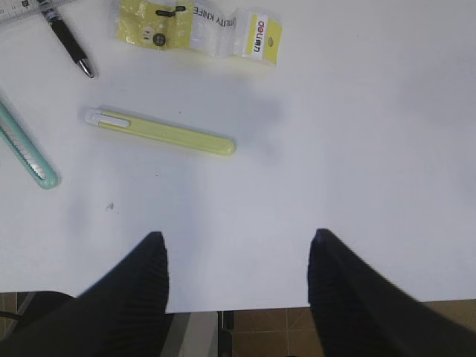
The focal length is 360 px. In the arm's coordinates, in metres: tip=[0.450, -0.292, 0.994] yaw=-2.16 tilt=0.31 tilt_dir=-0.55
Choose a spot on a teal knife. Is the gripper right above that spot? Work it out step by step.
Teal knife: pixel (33, 161)
Spot straight below the gripper: (234, 166)
Error right in the picture ~ -0.172 m
Error up in the picture ~ 0.005 m
Picture right, in the arm's axes = (cos(yaw), sin(yaw)) = (cos(-2.16), sin(-2.16)) = (-0.556, -0.831)
Picture up, in the arm's axes = (-sin(yaw), cos(yaw)) = (0.831, -0.556)
Move = error right * picture right + error up * picture up = -0.172 * (-0.556, -0.831) + 0.005 * (0.831, -0.556) = (0.100, 0.140) m
Target = tip + move = (0.450, -0.292) + (0.100, 0.140) = (0.550, -0.152) m
Length of the move = sqrt(0.100**2 + 0.140**2) = 0.172 m
Lined up (within 0.02 m)? 0.172 >= 0.02, so no
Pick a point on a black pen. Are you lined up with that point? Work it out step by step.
Black pen: pixel (50, 13)
Spot straight below the gripper: (234, 166)
Error right in the picture ~ -0.155 m
Error up in the picture ~ 0.131 m
Picture right, in the arm's axes = (cos(yaw), sin(yaw)) = (cos(-2.16), sin(-2.16)) = (-0.556, -0.831)
Picture up, in the arm's axes = (-sin(yaw), cos(yaw)) = (0.831, -0.556)
Move = error right * picture right + error up * picture up = -0.155 * (-0.556, -0.831) + 0.131 * (0.831, -0.556) = (0.195, 0.056) m
Target = tip + move = (0.450, -0.292) + (0.195, 0.056) = (0.645, -0.236) m
Length of the move = sqrt(0.195**2 + 0.056**2) = 0.203 m
Lined up (within 0.02 m)? 0.203 >= 0.02, so no
